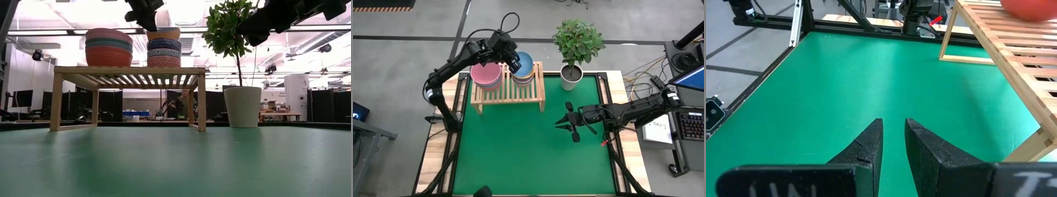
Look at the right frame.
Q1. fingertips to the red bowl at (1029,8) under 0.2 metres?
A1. No.

